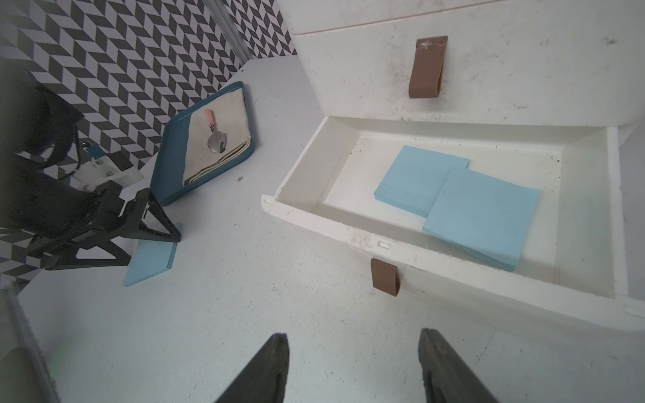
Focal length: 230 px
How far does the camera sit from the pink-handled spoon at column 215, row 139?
0.437 metres

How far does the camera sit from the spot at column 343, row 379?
0.186 metres

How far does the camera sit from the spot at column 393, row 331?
0.192 metres

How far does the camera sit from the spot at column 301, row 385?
0.192 metres

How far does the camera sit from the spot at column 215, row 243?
0.312 metres

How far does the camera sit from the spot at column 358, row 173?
0.282 metres

